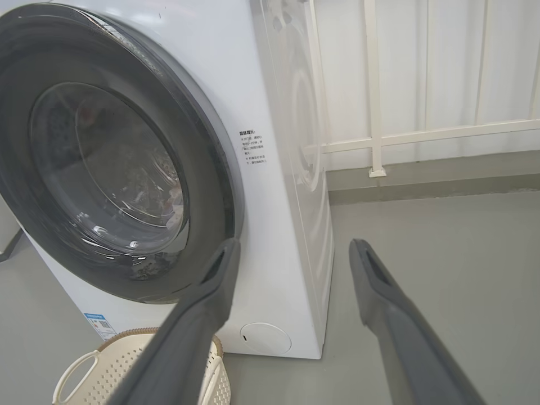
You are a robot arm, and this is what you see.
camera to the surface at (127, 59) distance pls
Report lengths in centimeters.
32 centimeters
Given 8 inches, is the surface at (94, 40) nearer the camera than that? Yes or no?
No
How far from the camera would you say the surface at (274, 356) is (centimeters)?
61 centimeters
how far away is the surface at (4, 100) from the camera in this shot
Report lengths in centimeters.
43 centimeters
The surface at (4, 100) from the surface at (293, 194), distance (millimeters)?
465 millimeters
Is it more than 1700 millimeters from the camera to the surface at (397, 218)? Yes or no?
No
